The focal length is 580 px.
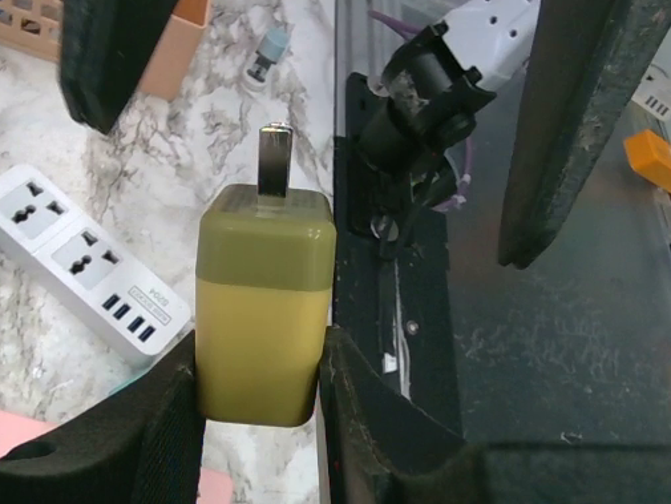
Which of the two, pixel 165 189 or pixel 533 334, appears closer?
pixel 165 189

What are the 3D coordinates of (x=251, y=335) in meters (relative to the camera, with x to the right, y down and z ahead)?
(-0.017, 0.017, 0.114)

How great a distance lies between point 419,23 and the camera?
74.5 cm

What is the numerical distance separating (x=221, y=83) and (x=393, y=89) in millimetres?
164

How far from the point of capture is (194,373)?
0.12 meters

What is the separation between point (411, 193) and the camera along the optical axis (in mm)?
581

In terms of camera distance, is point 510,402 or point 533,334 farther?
point 533,334

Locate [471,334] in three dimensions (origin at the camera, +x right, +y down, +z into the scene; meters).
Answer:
(0.127, 0.078, 0.555)

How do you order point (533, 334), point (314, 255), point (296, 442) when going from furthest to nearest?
point (533, 334)
point (296, 442)
point (314, 255)

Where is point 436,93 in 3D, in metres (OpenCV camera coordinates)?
(0.080, -0.127, 0.476)

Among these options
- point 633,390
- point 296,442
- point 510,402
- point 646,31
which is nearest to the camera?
point 646,31

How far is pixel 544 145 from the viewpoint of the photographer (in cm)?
9.8

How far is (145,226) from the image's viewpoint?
1.435 ft

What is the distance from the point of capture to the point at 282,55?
54.7 centimetres

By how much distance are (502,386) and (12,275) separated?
0.43 m

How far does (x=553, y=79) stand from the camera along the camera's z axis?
0.337 feet

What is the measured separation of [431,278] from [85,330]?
31.9 cm

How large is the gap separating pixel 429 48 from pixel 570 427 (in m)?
0.38

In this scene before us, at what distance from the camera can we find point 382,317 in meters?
0.51

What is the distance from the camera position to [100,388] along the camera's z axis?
0.37m

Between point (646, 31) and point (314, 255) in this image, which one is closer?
point (646, 31)

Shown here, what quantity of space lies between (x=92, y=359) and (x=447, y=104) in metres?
0.33

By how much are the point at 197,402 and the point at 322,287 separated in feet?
0.12
